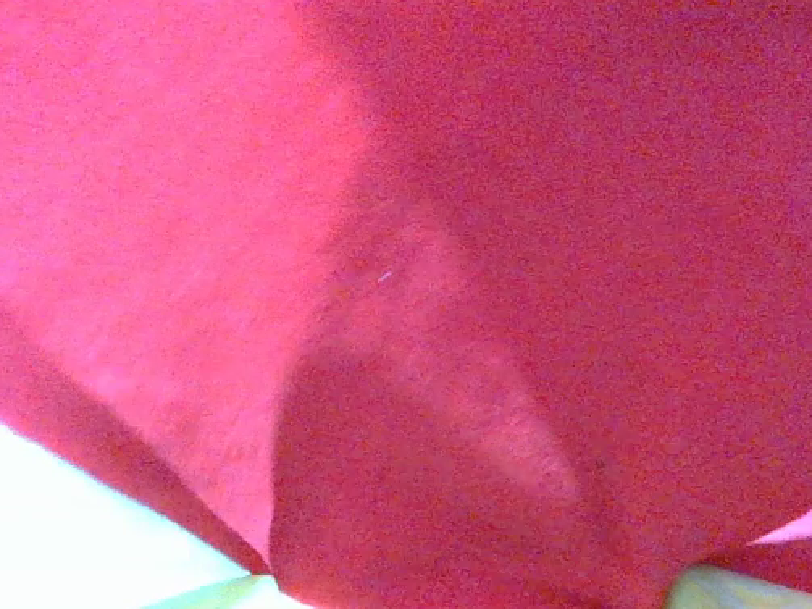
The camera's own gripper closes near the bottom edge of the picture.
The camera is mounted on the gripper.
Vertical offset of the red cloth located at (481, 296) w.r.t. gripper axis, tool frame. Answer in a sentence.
On the wrist cam picture, the red cloth located at (481, 296) is away from where the fingers aim, vertically, by 4.3 cm up.
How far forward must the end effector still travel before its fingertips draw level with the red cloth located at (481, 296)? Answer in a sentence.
Depth-wise, along the approach, the red cloth located at (481, 296) lies in front of the fingers by 1.4 cm.
